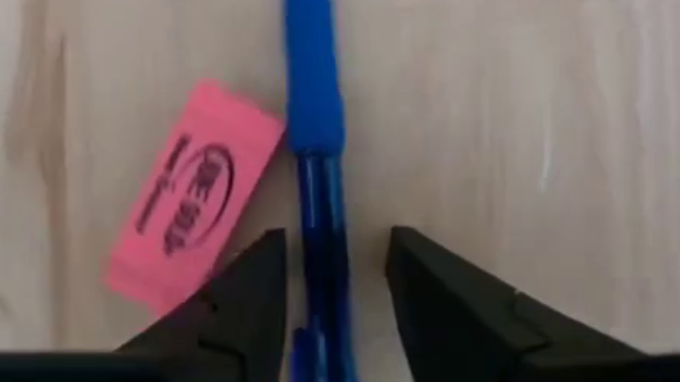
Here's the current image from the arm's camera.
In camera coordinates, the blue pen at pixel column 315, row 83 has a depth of 3 inches.
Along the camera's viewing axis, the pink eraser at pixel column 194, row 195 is 4 inches out.
